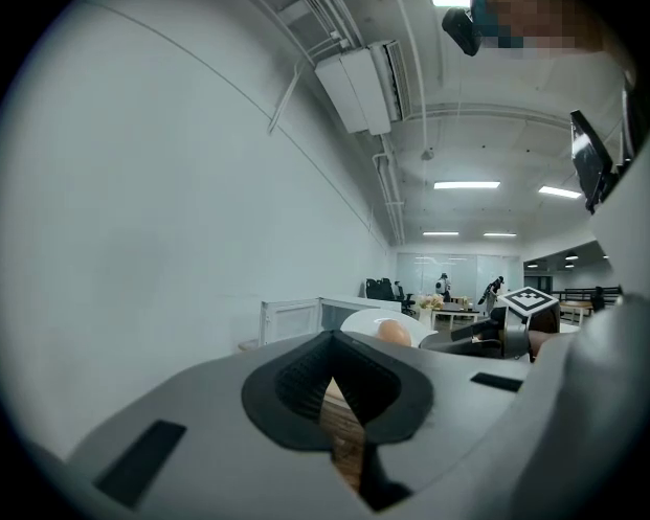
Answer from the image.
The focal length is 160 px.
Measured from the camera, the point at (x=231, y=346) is 0.76 m away.
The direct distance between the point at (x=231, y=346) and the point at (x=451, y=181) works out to 3.35 m.
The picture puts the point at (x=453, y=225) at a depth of 4.36 m.
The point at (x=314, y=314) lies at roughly 0.84 m from the camera.
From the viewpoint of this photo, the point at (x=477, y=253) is 3.88 m away.
